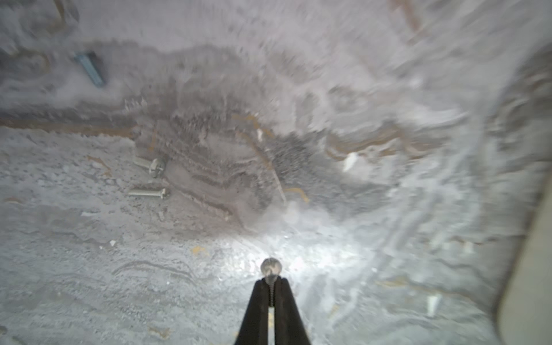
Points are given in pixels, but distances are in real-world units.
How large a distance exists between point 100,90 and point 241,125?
0.079 m

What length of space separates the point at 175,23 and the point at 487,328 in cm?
31.3

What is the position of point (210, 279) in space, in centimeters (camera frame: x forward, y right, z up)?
(13.0, -4.1, -6.5)

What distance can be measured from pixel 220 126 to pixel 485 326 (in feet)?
0.857

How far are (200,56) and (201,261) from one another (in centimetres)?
11.7

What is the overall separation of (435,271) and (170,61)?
0.227 metres

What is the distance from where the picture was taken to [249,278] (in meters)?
0.133

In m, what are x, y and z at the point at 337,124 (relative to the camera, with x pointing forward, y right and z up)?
(0.123, 0.042, 0.031)

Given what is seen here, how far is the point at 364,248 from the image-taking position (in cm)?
13.8

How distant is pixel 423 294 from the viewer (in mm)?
151

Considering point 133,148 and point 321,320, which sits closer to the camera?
point 133,148

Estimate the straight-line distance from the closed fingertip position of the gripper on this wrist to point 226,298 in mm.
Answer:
57

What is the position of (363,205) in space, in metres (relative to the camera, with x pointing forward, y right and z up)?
(0.133, 0.063, -0.018)

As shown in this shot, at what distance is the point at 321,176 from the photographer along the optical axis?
0.127 meters

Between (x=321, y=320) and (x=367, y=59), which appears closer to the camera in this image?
(x=367, y=59)

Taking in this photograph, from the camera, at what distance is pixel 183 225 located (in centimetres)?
12.3

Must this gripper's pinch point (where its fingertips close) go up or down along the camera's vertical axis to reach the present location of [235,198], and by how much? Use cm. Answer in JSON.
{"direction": "up", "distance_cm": 3.7}

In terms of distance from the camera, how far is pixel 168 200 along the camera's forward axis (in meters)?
0.119

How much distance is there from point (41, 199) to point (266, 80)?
0.145 metres

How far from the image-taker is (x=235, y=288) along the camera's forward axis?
133 millimetres

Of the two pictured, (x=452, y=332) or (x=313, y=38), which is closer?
(x=313, y=38)

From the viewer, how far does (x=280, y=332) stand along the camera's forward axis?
6.3 centimetres

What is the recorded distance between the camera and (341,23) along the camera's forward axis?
0.373ft

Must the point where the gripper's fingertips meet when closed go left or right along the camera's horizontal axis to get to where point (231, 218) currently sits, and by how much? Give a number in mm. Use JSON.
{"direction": "left", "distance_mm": 26}

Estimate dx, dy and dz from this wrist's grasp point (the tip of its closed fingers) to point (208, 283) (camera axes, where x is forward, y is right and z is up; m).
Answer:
(0.035, -0.042, -0.016)
